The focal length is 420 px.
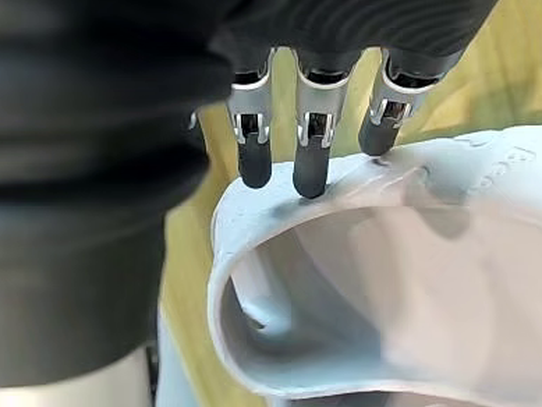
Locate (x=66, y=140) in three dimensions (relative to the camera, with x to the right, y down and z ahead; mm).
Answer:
(-21, -7, 44)

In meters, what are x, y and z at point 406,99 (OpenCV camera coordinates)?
(0.035, -0.027, 0.108)

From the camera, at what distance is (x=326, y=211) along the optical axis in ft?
0.482

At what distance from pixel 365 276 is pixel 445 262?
3.5 cm

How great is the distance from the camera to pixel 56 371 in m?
0.051

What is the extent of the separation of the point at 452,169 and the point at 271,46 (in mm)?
75

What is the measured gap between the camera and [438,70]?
0.091 metres

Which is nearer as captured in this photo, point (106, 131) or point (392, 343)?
point (106, 131)

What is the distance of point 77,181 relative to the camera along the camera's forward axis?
0.046 m

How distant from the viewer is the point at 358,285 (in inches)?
6.77

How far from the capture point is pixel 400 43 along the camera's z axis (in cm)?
7.8

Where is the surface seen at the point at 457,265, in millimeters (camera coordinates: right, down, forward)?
(62, 20, 139)

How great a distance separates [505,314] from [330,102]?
0.087m

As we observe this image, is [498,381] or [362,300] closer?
[498,381]

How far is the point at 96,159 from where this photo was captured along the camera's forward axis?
0.047 metres

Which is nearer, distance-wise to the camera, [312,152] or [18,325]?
[18,325]

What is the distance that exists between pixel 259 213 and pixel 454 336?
8.3cm

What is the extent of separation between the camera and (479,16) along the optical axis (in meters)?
0.071

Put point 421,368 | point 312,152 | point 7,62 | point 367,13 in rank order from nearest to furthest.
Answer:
1. point 7,62
2. point 367,13
3. point 312,152
4. point 421,368

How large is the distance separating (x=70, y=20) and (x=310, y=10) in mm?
39

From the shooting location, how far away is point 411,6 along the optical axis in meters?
0.065

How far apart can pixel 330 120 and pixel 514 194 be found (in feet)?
0.177

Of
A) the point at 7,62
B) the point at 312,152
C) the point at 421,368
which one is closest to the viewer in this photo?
the point at 7,62
